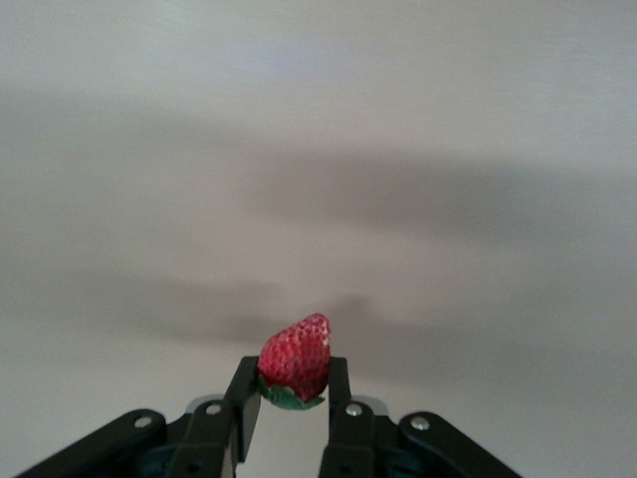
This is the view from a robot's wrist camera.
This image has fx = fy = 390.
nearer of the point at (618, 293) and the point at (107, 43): the point at (107, 43)
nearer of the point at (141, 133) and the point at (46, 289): the point at (141, 133)
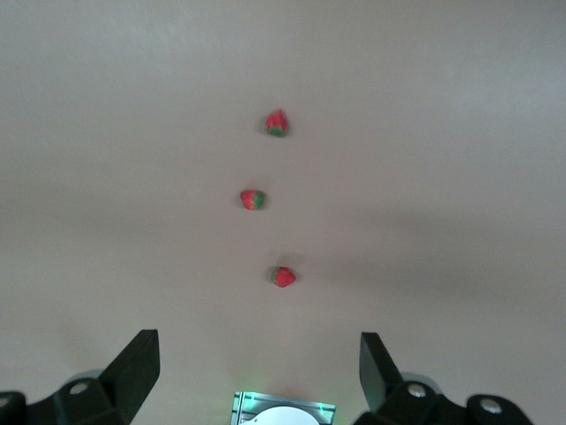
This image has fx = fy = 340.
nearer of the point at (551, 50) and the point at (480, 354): the point at (551, 50)
